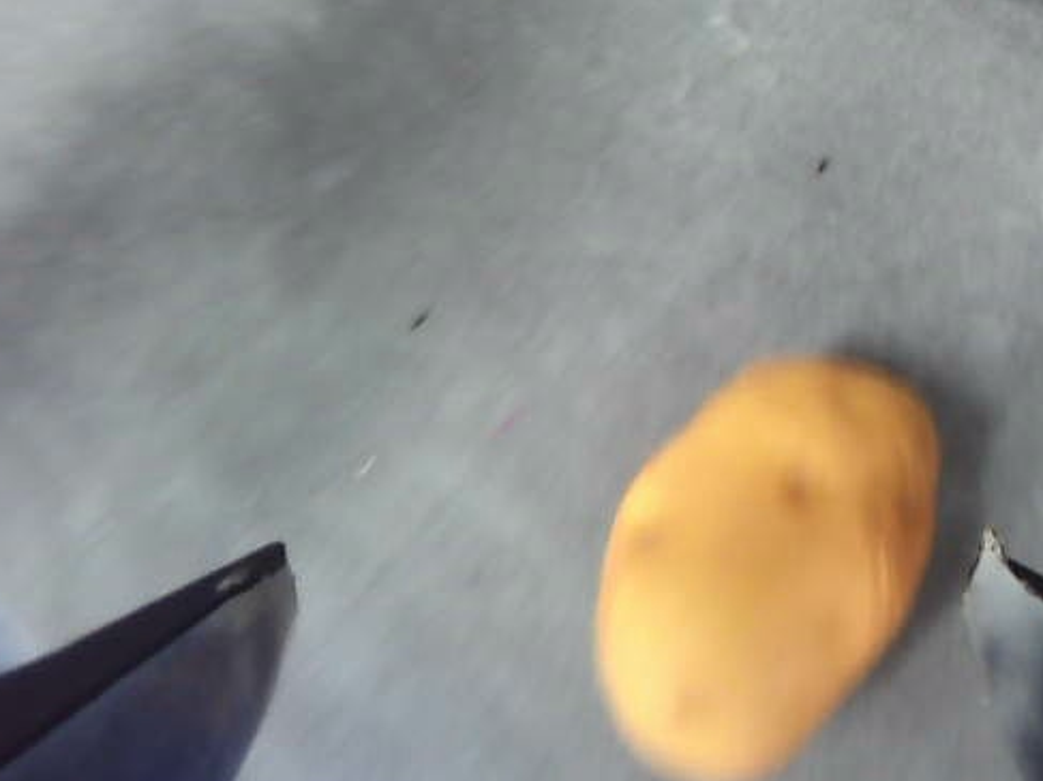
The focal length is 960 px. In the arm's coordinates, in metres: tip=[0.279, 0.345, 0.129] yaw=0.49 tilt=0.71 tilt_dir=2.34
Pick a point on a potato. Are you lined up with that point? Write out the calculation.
Potato: pixel (767, 563)
Spot straight below the gripper: (700, 604)
Error right in the image: about 0.014 m
Error up in the image: about 0.007 m
Image right, in the arm's axes = (cos(yaw), sin(yaw)) = (cos(0.49), sin(0.49)) = (0.882, 0.471)
Image up, in the arm's axes = (-sin(yaw), cos(yaw)) = (-0.471, 0.882)
Move = error right * image right + error up * image up = 0.014 * (0.882, 0.471) + 0.007 * (-0.471, 0.882) = (0.009, 0.013) m
Goal = tip + move = (0.279, 0.345) + (0.009, 0.013) = (0.288, 0.358) m
Length of the move = sqrt(0.009^2 + 0.013^2) = 0.016 m
Lined up (within 0.02 m)? 0.016 < 0.02, so yes
